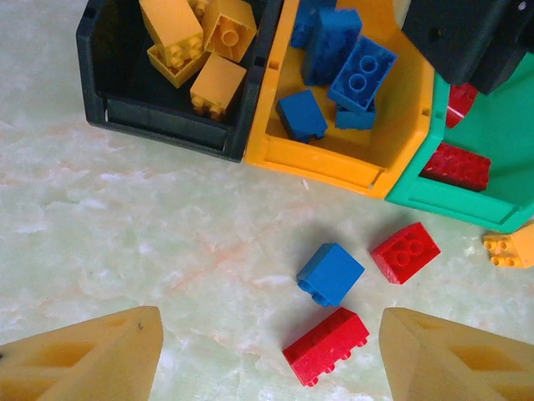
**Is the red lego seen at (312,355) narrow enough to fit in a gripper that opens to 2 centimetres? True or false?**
false

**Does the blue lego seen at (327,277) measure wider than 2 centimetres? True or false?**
true

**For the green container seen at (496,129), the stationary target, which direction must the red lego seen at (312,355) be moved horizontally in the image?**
right

